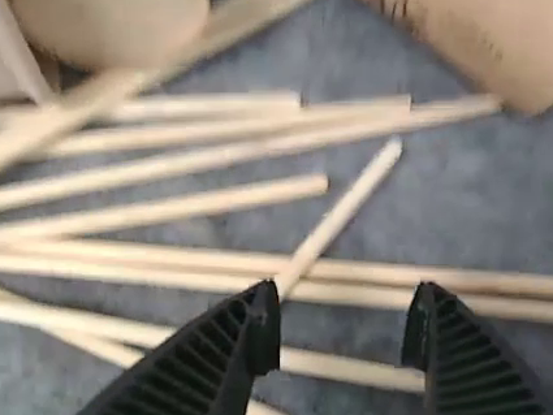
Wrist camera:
1. From where this photo was taken, how far away is the chopsticks at (143, 206)? Roughly is fine.
18 centimeters, roughly.
2. what is distance of the spot at (463, 272) to the camera
Roughly is fine.
Around 18 centimeters.
3. Less than 9.1 centimeters from the camera: is that where the spot at (277, 387) is?
No
4. how far is it the spot at (463, 272) to the chopsticks at (143, 206)
Roughly is fine.
That's roughly 10 centimeters.
5. How far is the spot at (280, 271) from the spot at (311, 272)? Roughly is fine.
1 centimeter
6. Does the spot at (280, 271) sit beyond the 7.3 centimeters mark from the camera?
Yes
7. Camera-to-spot at (156, 1) range? Roughly is fine.
Around 17 centimeters.
